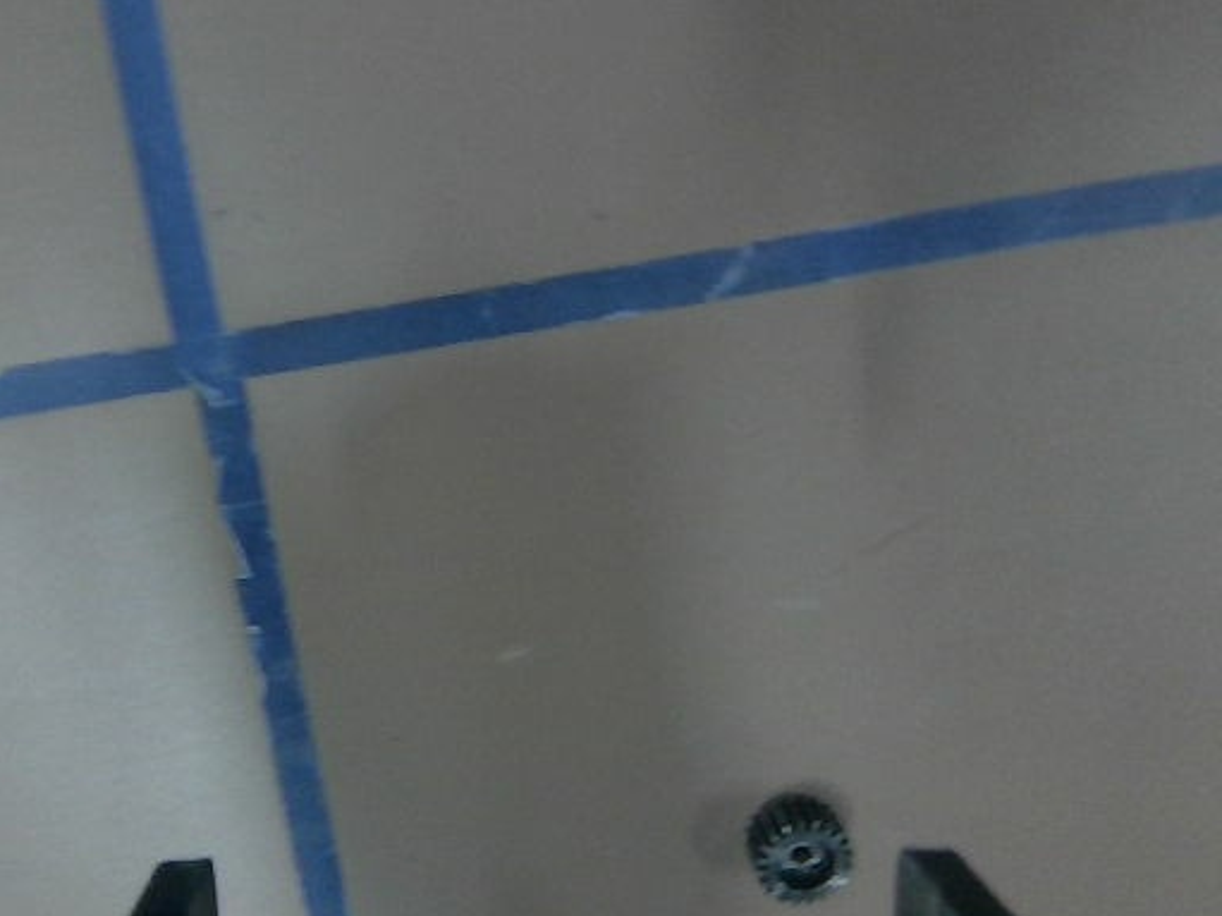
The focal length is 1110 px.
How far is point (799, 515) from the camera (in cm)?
23.2
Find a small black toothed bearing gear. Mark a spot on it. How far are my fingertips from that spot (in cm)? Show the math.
Where the fingertips would meet: at (549, 878), depth ≈ 16.0 cm
Small black toothed bearing gear: at (799, 845), depth ≈ 25.0 cm
Ahead = object depth - fingertip depth = 25.0 - 16.0 = 9.0 cm
Right of the fingertips ≈ 6.3 cm
Down from the fingertips ≈ 2.5 cm
Distance = sqrt(ahead^2 + right^2 + down^2) = sqrt(9.0^2 + 6.3^2 + 2.5^2) = 11.3 cm
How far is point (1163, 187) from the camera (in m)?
0.214
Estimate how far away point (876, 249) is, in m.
0.217
